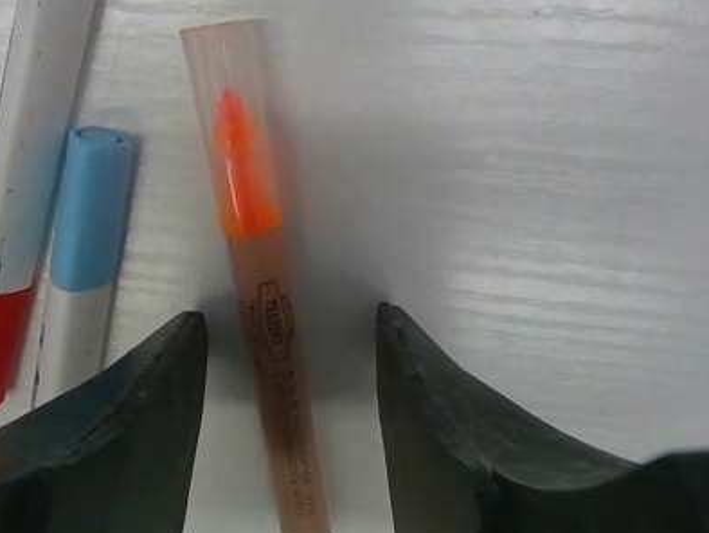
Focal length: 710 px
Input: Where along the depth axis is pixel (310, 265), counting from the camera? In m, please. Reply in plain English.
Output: Pixel (310, 265) appears at a camera distance of 0.144m.
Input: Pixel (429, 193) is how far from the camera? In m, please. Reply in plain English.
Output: Measured from the camera, pixel (429, 193) is 0.139m away.
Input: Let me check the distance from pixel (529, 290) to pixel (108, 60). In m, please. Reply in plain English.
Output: The straight-line distance between pixel (529, 290) and pixel (108, 60) is 0.094m.
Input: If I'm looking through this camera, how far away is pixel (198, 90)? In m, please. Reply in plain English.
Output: Relative to the camera, pixel (198, 90) sits at a depth of 0.125m.
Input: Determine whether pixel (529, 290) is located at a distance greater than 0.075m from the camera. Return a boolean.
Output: true
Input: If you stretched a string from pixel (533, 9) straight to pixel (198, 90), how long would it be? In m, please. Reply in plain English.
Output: Measured in 3D, the distance from pixel (533, 9) to pixel (198, 90) is 0.062m.
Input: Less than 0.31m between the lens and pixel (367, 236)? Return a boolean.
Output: true
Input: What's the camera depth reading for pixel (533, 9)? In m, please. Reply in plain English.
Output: The depth of pixel (533, 9) is 0.127m.
